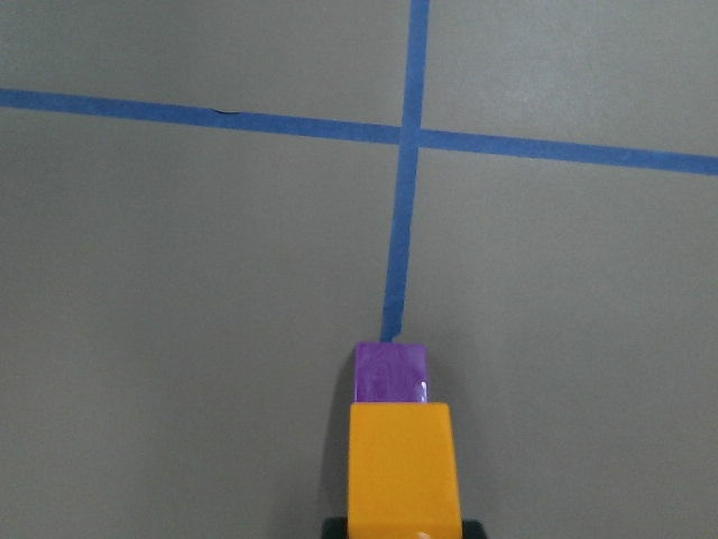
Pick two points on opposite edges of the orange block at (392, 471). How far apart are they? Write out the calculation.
Physical size ~ 3.3 cm
Opposite edges: (349, 471), (456, 471)
Size in the image = 456 - 349 = 107 px
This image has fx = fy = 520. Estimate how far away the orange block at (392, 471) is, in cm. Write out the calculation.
Depth = focal length * physical size / size in the image = 520 * 3.3 / 107 = 16.0 cm
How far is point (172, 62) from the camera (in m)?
0.27
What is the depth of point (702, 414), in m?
0.24
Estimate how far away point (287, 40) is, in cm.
27.6
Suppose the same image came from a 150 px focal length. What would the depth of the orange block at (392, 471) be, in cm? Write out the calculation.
Depth = focal length * physical size / size in the image = 150 * 3.3 / 107 = 4.6 cm
